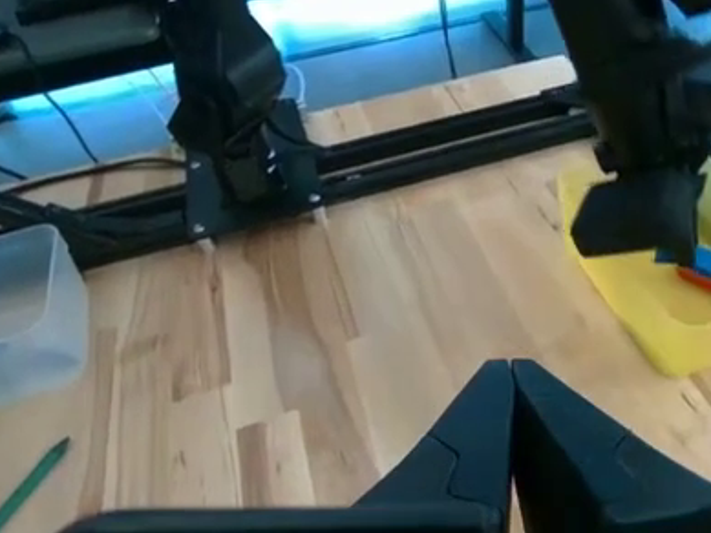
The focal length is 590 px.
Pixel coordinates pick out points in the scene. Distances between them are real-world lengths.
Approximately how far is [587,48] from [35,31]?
0.79 metres

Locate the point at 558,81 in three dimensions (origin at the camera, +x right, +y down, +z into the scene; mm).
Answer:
(241, -222, 680)

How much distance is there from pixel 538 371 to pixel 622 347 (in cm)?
36.1

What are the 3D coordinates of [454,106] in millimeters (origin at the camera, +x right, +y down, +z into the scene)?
(115, -184, 678)

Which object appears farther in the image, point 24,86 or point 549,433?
point 24,86

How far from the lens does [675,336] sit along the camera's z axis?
0.35 m

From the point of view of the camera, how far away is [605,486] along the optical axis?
0.06 meters

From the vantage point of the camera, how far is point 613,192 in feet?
1.11

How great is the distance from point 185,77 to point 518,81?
1.288 ft

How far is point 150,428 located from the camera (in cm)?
45.0

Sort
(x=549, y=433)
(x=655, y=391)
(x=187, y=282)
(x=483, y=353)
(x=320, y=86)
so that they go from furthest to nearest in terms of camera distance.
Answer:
1. (x=320, y=86)
2. (x=187, y=282)
3. (x=483, y=353)
4. (x=655, y=391)
5. (x=549, y=433)

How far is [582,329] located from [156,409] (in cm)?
32.3

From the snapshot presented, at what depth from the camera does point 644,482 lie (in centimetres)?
5.8

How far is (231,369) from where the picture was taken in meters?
0.47

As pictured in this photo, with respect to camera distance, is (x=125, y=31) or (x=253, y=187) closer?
(x=253, y=187)

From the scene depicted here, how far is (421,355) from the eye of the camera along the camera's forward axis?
0.45 metres

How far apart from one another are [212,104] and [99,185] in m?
0.26

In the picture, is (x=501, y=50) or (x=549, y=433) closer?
(x=549, y=433)

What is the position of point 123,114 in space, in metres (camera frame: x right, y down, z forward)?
(-0.877, -0.588, 2.486)

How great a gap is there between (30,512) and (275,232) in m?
0.29

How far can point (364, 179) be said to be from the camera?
23.61 inches

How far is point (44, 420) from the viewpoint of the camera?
0.47 meters

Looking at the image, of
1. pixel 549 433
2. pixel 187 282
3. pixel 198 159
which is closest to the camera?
pixel 549 433
